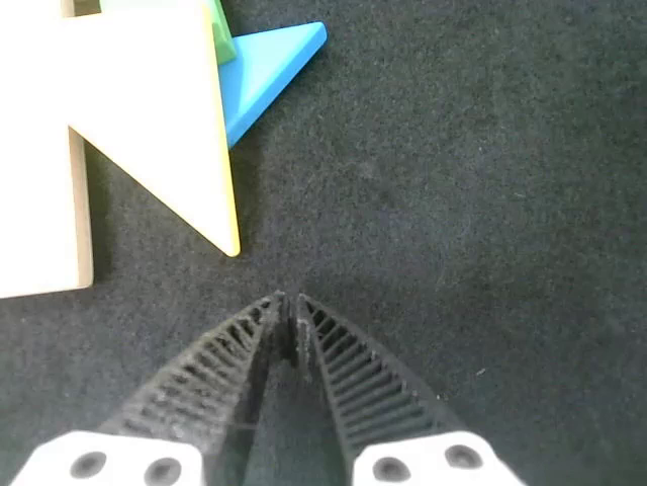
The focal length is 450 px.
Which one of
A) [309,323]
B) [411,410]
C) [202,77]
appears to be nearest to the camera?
[411,410]

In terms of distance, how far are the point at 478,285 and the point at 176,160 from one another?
0.322ft

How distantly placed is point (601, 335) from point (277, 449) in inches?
4.05

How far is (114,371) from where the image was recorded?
0.14m

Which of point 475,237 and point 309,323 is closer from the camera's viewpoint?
point 309,323

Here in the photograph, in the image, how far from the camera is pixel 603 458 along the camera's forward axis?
0.447ft

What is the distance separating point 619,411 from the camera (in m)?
0.14

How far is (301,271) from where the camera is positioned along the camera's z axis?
143 millimetres

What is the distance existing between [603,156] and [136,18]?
0.493 ft

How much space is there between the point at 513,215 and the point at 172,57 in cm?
11.3

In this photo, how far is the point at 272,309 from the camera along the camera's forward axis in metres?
0.12

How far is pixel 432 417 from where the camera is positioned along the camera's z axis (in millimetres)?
84

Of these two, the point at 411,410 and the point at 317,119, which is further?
the point at 317,119

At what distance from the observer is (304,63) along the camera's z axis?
0.14 meters

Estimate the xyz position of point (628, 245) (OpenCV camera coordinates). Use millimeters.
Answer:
(93, 1, 143)

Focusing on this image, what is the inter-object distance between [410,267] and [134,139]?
0.09 metres

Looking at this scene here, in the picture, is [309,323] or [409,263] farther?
[409,263]

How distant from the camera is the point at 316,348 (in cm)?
10.2

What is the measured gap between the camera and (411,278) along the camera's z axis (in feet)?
0.47

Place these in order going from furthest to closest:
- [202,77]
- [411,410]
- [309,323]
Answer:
[202,77] → [309,323] → [411,410]

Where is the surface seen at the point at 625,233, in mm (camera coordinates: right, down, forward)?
(92, -3, 143)

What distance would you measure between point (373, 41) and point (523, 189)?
0.07 meters

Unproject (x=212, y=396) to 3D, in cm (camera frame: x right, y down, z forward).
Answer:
(-2.3, 2.9, 8.8)
